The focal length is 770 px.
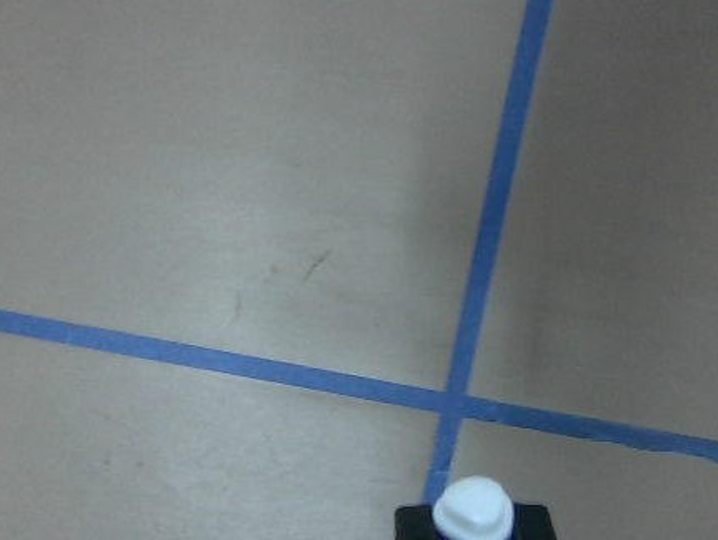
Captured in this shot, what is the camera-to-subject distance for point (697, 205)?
32.1cm

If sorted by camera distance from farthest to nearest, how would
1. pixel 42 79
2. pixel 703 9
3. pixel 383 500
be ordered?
pixel 383 500 > pixel 42 79 > pixel 703 9

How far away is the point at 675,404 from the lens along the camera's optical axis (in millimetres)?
338

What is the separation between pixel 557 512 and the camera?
1.154 ft

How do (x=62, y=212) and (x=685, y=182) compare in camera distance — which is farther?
(x=62, y=212)

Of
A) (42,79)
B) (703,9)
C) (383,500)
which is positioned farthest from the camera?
(383,500)

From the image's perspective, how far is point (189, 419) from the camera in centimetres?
35.9

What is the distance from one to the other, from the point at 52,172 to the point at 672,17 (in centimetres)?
27.0

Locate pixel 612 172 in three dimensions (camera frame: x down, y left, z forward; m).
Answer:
(-0.042, -0.108, 0.322)

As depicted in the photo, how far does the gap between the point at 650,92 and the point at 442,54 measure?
3.49 inches

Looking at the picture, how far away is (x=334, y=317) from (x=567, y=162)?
0.400 feet

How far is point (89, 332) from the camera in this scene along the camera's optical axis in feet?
1.164

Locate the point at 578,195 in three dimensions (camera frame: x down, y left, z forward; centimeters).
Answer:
(-3.2, -9.4, 32.5)

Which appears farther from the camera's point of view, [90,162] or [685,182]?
[90,162]

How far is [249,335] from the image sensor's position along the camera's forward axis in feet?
1.146

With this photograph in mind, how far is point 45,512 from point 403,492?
16.9 cm

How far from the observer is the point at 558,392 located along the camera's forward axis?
0.342 meters

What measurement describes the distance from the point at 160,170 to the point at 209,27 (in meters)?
0.064

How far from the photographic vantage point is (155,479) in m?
0.366

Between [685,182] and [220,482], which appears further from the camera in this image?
[220,482]

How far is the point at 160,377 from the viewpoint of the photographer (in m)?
0.356

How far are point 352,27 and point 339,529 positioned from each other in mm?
226

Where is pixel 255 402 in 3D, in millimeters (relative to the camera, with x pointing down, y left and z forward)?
(60, 47, 355)
